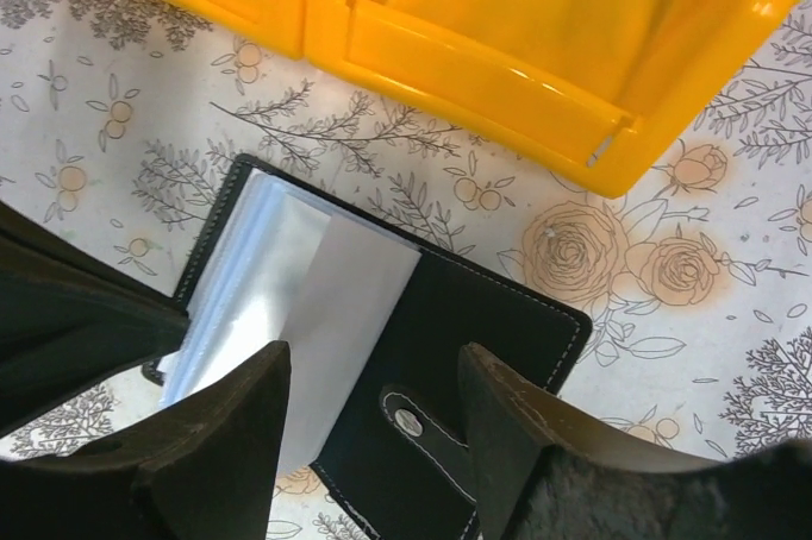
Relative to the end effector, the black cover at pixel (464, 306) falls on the right.
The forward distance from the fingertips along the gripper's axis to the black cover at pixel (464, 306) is 2.6 cm.
